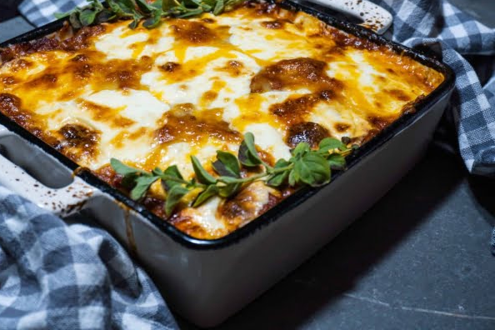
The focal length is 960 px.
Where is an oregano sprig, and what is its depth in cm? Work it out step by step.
Location: (237, 172)
Opposite edges: (125, 186), (355, 147)
Apparent span = √((355 - 125)² + (186 - 147)²) = 233 px
Real span ≈ 12.9 cm
Depth = focal length × real span / apparent span = 960 × 12.9 / 233 = 53.2 cm
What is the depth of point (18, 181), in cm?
53.8
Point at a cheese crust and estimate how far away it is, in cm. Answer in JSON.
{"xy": [201, 97], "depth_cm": 61.7}
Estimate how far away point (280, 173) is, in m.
0.53
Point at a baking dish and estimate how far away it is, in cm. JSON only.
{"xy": [171, 248], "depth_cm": 50.1}
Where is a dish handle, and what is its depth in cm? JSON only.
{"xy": [17, 174], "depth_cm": 54.3}
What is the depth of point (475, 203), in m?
0.63
